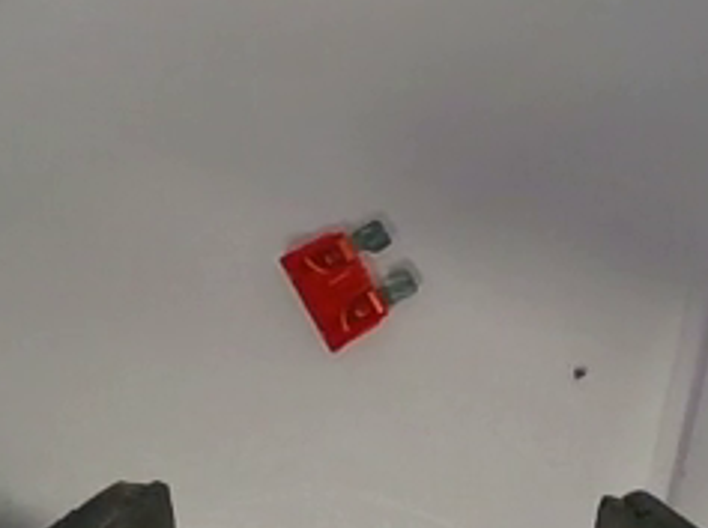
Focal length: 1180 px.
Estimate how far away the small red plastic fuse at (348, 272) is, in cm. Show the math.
Real span ≈ 1.8 cm
Endpoints: (324, 232), (380, 325)
Span in the image = √((380 - 324)² + (325 - 232)²) = 109 px
Depth = focal length · real span / span in the image = 1180 · 1.8 / 109 = 19.5 cm
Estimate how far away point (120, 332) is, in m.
0.211
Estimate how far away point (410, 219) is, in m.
0.201
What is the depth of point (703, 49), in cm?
19.0
